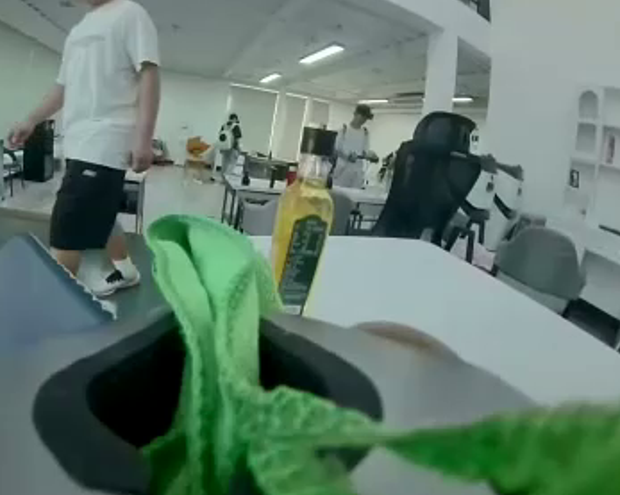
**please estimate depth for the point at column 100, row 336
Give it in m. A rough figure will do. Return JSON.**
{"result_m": 0.07}

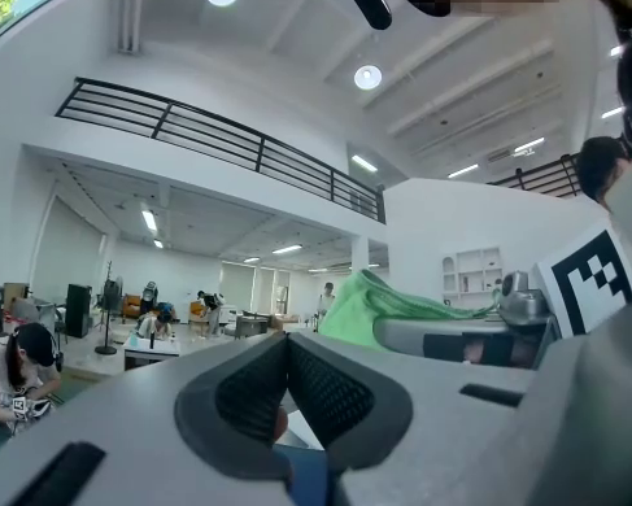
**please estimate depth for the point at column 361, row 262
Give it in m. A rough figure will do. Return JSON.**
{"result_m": 3.57}

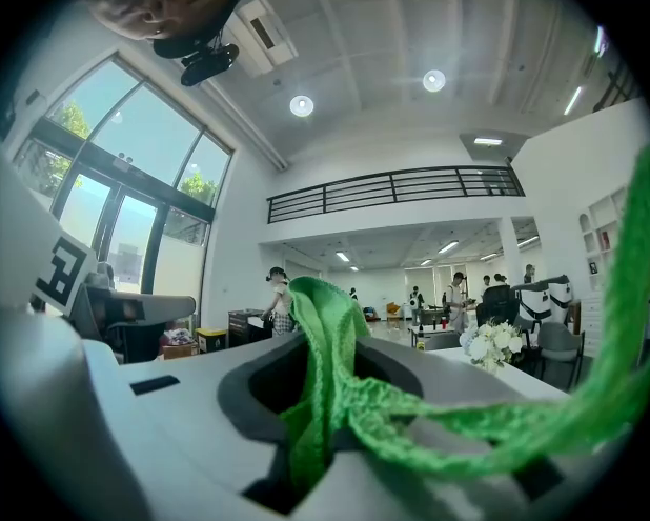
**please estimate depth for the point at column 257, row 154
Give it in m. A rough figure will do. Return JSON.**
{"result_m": 3.45}

